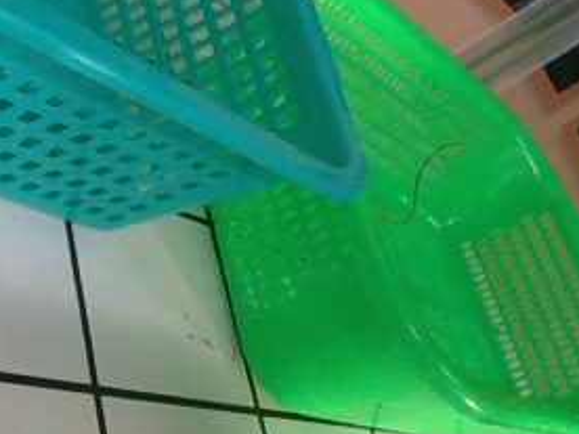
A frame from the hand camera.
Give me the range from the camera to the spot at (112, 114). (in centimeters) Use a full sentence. From the look of it, the spot at (112, 114) is 25.1 centimetres from the camera.
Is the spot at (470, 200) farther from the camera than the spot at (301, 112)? yes
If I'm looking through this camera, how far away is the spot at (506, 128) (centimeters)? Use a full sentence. Looking through the camera, the spot at (506, 128) is about 64.3 centimetres away.
